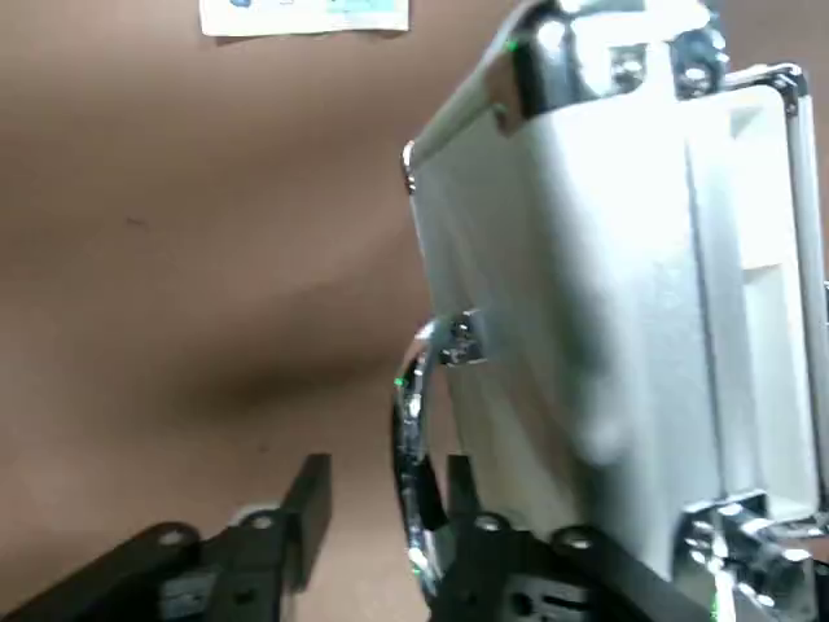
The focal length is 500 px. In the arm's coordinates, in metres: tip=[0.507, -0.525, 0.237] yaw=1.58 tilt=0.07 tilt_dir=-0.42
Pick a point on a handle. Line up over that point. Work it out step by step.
Handle: pixel (412, 434)
Going straight down, the gripper lands at: (390, 481)
Error right in the picture ≈ 0.007 m
Error up in the picture ≈ 0.018 m
Picture right, in the arm's axes = (cos(yaw), sin(yaw)) = (cos(1.58), sin(1.58)) = (-0.009, 1.000)
Picture up, in the arm's axes = (-sin(yaw), cos(yaw)) = (-1.000, -0.009)
Move = error right · picture right + error up · picture up = 0.007 · (-0.009, 1.000) + 0.018 · (-1.000, -0.009) = (-0.018, 0.007) m
Goal = tip + move = (0.507, -0.525) + (-0.018, 0.007) = (0.489, -0.518) m
Length of the move = √((-0.018)² + 0.007²) = 0.019 m
Already lined up (within 0.02 m)? 0.019 < 0.02, so yes
